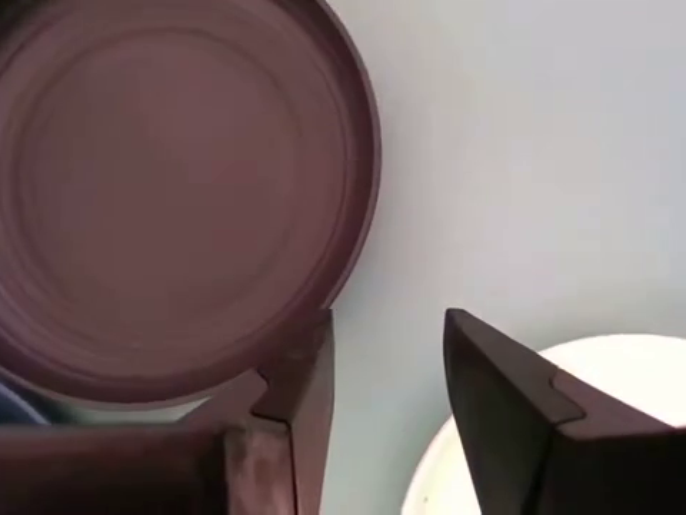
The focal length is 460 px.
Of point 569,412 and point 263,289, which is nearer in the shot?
point 569,412

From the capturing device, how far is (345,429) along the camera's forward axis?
0.203 metres

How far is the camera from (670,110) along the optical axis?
0.663 ft

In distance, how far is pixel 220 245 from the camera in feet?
0.680

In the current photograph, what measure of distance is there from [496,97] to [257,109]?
107 mm

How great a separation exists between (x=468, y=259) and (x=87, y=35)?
19.8 cm

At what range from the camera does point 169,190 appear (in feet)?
0.690

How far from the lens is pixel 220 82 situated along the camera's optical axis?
0.690 feet

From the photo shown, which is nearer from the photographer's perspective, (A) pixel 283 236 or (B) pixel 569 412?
(B) pixel 569 412

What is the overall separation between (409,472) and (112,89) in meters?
0.218

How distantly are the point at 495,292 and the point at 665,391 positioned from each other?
84mm

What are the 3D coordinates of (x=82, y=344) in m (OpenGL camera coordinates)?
(-0.114, -0.038, -0.203)

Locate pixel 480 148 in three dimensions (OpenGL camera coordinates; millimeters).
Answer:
(61, 48, -205)

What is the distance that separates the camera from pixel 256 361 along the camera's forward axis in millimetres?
199

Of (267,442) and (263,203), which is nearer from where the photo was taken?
(267,442)

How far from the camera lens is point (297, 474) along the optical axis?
0.064m

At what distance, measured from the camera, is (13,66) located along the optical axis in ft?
0.667

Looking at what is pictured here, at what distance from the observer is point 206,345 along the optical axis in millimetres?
205

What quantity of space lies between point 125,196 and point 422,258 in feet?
0.449

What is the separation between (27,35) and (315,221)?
0.150 m

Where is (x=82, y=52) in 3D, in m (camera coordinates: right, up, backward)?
(-0.118, 0.093, -0.210)
